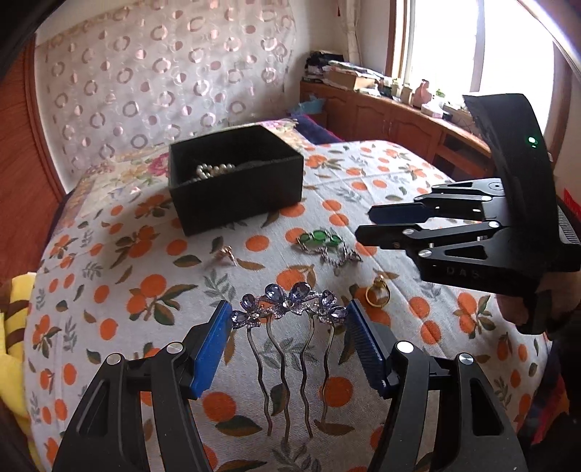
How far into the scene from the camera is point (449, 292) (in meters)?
0.165

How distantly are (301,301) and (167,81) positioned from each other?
2055mm

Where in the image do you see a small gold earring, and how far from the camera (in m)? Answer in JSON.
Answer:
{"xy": [227, 254], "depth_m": 0.186}

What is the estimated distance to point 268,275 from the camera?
176mm

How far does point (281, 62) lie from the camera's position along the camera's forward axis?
155.0cm

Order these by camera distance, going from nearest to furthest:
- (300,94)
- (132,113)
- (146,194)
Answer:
(146,194) → (132,113) → (300,94)

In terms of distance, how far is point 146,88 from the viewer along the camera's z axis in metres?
1.179

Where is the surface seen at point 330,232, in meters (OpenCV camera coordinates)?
(0.039, -0.014, 0.212)

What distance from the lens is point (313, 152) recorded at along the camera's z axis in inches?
13.19

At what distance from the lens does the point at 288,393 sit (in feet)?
0.380

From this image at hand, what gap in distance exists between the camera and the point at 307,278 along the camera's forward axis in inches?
6.91

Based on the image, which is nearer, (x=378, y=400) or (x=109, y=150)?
(x=378, y=400)

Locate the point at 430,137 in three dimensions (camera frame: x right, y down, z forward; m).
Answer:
(0.822, -0.639, 1.002)

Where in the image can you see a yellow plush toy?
(15, 327)

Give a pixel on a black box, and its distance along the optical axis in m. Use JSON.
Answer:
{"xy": [236, 196], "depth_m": 0.196}

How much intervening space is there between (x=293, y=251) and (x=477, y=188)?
0.584ft

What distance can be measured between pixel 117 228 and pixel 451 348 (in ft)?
1.182

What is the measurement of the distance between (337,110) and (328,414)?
1.970 meters

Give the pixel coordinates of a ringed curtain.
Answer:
(163, 73)

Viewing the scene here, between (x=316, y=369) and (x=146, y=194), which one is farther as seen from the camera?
(x=146, y=194)

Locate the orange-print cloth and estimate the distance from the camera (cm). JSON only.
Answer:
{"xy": [145, 254], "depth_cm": 18.6}

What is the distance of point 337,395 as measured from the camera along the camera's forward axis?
114 millimetres

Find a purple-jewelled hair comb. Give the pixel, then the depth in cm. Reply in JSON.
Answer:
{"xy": [291, 305], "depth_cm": 11.2}
